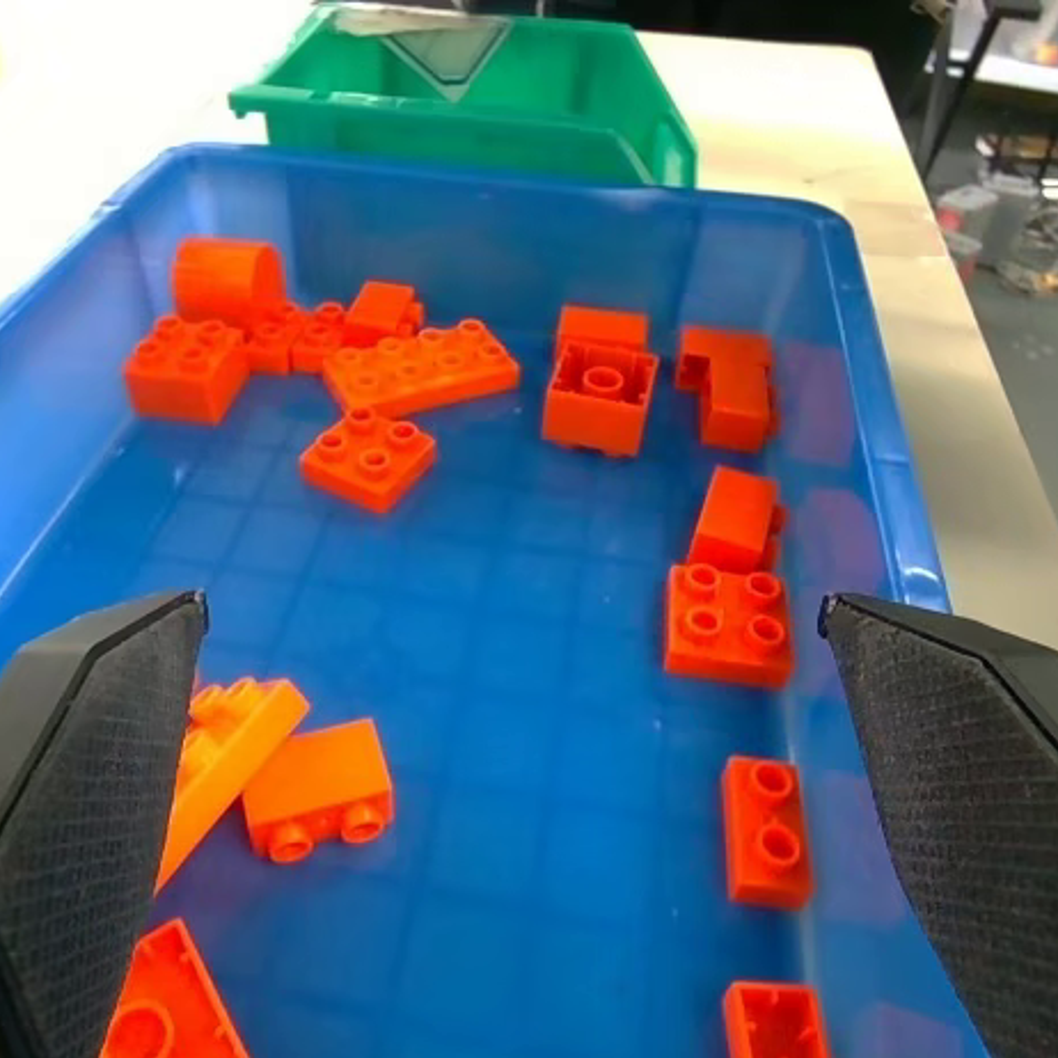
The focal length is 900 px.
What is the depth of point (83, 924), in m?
0.068
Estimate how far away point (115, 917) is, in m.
0.073
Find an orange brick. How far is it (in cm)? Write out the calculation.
Location: (324, 788)
Edge pixels: (245, 811), (387, 774)
Apparent span = √((387 − 245)² + (811 − 774)²) = 147 px
Real span ≈ 3.0 cm
Depth = focal length × real span / apparent span = 900 × 3.0 / 147 = 18.4 cm
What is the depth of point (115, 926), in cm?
7.3
